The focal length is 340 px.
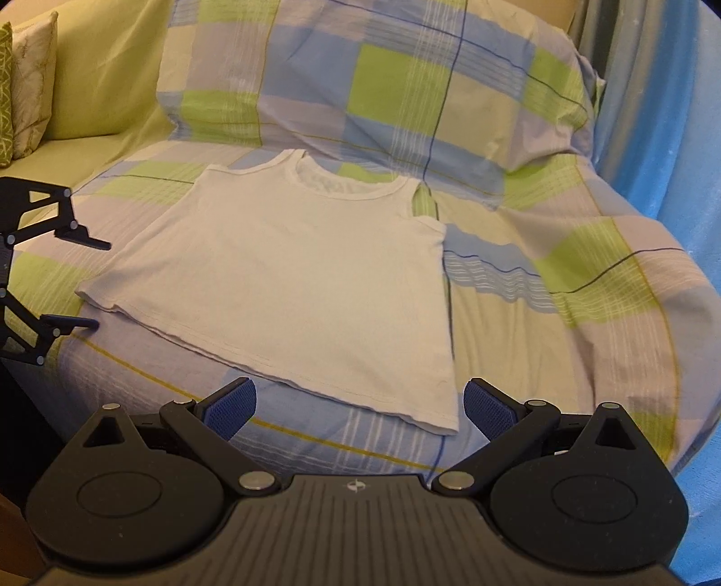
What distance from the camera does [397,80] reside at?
505 millimetres

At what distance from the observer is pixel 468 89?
1.666ft

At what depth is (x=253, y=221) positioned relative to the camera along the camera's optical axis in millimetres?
372

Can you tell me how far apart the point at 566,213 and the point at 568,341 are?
0.750ft

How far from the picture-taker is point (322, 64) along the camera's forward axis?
478 millimetres

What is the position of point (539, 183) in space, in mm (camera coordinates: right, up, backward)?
(334, 229, -528)

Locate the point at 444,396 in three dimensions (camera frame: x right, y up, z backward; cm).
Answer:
(6.9, -7.2, -25.7)

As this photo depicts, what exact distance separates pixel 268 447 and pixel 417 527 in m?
0.206

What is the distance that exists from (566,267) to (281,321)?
0.395 meters

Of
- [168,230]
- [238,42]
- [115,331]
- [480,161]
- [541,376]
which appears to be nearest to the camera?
[115,331]

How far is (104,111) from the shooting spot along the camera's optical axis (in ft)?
1.744

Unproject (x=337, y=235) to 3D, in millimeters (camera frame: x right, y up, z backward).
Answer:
(-25, 84, -391)

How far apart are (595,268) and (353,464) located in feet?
1.253

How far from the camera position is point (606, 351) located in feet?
0.976

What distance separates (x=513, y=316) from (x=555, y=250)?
0.583 feet

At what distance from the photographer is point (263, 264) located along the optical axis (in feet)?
1.052

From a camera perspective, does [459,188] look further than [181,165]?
Yes

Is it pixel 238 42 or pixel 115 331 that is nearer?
pixel 115 331

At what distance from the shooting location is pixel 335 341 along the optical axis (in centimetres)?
27.4

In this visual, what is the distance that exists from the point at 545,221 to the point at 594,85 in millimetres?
412

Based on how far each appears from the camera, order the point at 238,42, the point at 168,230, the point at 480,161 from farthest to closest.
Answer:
the point at 480,161 → the point at 238,42 → the point at 168,230

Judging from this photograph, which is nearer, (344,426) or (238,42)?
(344,426)

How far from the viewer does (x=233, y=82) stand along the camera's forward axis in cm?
48.8
